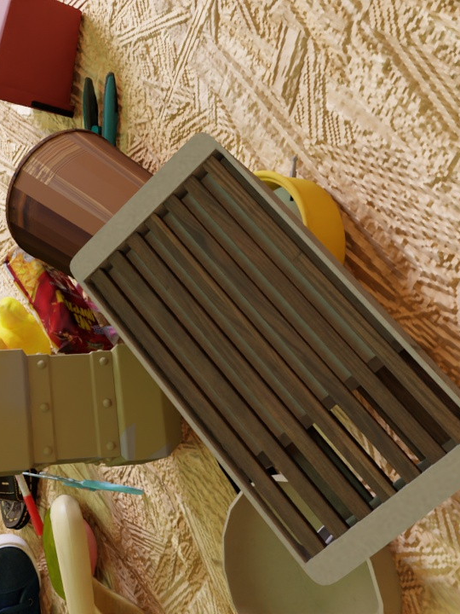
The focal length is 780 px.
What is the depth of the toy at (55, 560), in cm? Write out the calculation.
Opposite edges: (48, 509), (65, 597)
True span across the line of sight ~ 10.1 cm
Apparent span = sqrt((65 - 48)**2 + (597 - 509)**2) = 90 px
Distance = focal length * true span / apparent span = 780 * 10.1 / 90 = 87.5 cm
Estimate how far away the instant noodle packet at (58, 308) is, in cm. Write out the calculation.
Opposite edges: (21, 250), (85, 353)
True span across the line of sight ~ 12.2 cm
Apparent span = sqrt((85 - 21)**2 + (353 - 250)**2) = 121 px
Distance = focal length * true span / apparent span = 780 * 12.2 / 121 = 78.6 cm
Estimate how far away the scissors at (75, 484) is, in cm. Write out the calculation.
Opposite edges: (23, 475), (144, 493)
True span across the line of sight ~ 12.6 cm
Apparent span = sqrt((144 - 23)**2 + (493 - 475)**2) = 122 px
Distance = focal length * true span / apparent span = 780 * 12.6 / 122 = 80.6 cm
